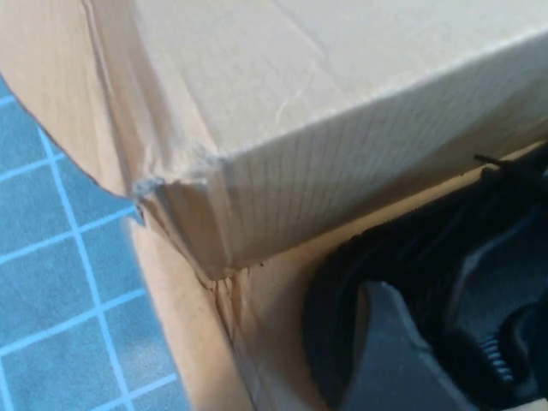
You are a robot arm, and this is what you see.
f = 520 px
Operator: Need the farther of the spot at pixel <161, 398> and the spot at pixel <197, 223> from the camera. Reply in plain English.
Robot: Measured from the camera, the farther of the spot at pixel <161, 398> and the spot at pixel <197, 223> is the spot at pixel <161, 398>.
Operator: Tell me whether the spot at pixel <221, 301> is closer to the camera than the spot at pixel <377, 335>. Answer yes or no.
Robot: no
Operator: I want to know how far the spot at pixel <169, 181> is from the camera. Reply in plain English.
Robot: The estimated depth of the spot at pixel <169, 181> from the camera is 5.4 inches.
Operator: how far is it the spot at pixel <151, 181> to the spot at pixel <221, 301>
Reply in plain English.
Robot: The distance separating the spot at pixel <151, 181> and the spot at pixel <221, 301> is roughly 4.8 inches.
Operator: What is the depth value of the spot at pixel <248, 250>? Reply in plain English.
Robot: Measured from the camera, the spot at pixel <248, 250> is 8.9 inches away.
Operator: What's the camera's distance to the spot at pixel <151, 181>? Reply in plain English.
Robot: In this image, the depth of the spot at pixel <151, 181> is roughly 5.4 inches.
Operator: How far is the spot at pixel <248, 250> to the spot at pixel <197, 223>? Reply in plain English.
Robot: The 3D distance between the spot at pixel <248, 250> and the spot at pixel <197, 223> comes to 2.2 inches.
